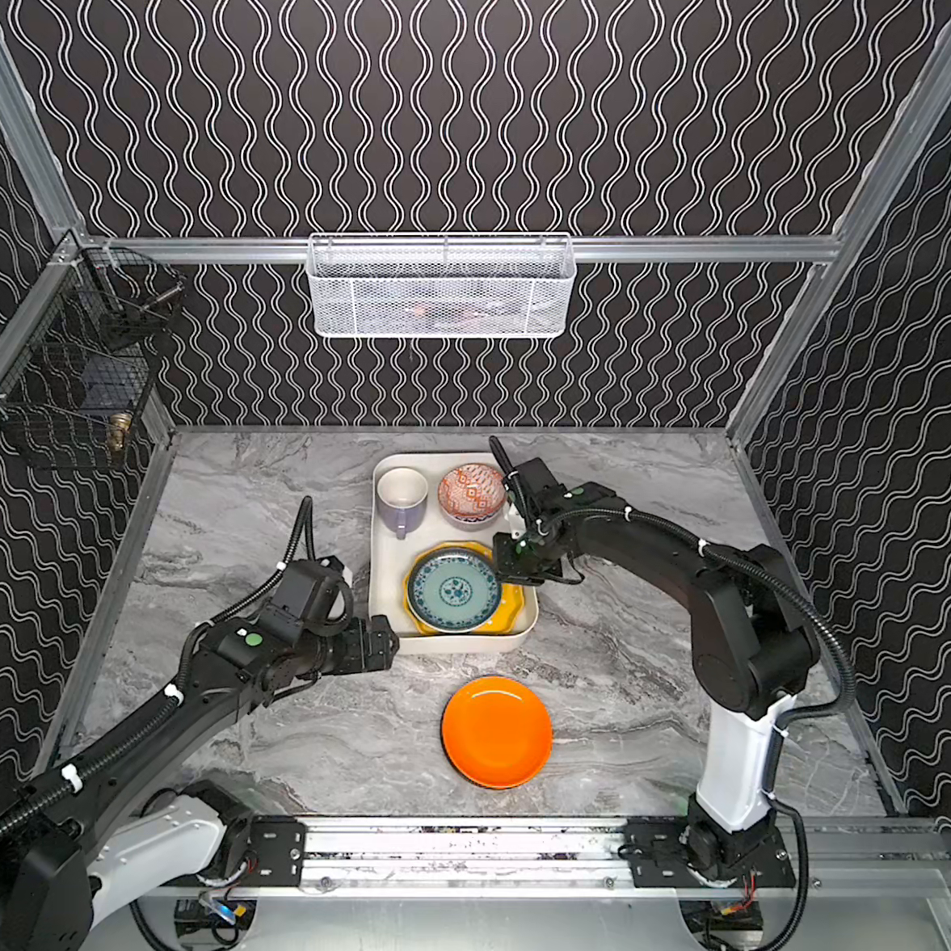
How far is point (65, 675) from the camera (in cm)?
94.2
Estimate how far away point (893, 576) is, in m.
0.844
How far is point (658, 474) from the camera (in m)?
1.173
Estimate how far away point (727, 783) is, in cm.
62.1
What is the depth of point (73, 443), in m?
0.956
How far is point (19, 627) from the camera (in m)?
0.823
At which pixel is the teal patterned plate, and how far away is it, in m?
(455, 591), 0.970 m
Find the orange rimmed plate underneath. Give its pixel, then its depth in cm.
(497, 732), 85.0 cm
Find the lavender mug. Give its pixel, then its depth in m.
(402, 491), 1.071 m
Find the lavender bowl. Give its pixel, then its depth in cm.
(464, 511), 105.7 cm
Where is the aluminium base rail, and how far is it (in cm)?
(300, 858), 75.2 cm
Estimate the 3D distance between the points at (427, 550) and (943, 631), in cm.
70.2
